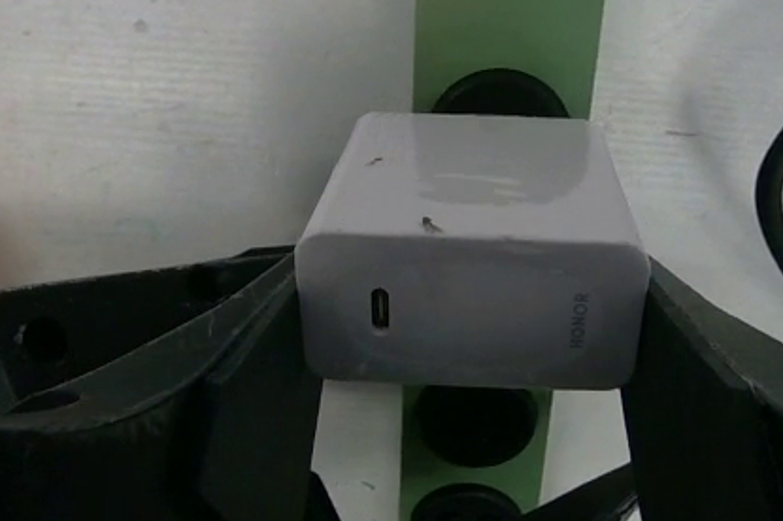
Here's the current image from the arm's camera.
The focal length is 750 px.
A scan reads the image's pixels row by row starting from the top. Which does it reach first, the green socket strip or the white charger plug? the green socket strip
Assuming they are the same real size, which would fill more of this camera's frame, the white charger plug or the green socket strip? the white charger plug
Relative to the green socket strip, does the white charger plug belong to the background or the foreground of the shot? the foreground
